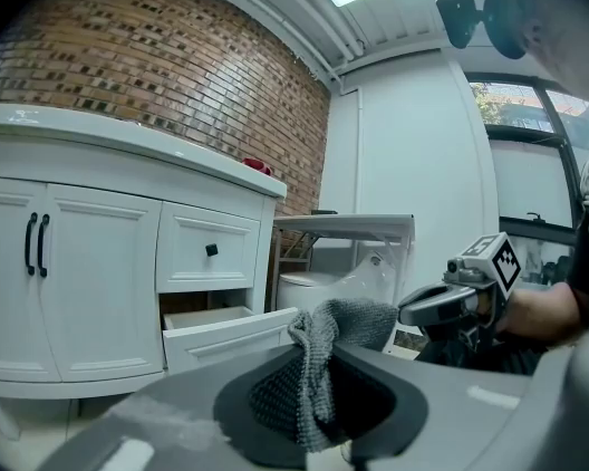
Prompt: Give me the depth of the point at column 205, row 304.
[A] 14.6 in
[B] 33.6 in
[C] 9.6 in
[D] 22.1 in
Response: B

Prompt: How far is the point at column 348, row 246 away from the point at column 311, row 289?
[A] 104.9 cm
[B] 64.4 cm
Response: B

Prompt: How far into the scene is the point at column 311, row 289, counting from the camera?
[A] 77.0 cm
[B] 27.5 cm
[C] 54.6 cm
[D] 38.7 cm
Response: A

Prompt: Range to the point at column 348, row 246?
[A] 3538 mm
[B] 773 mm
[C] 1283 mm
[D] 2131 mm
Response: C

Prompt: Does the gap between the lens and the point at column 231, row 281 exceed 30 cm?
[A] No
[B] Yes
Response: B

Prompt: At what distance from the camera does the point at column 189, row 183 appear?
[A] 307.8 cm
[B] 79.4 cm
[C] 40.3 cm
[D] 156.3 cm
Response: C

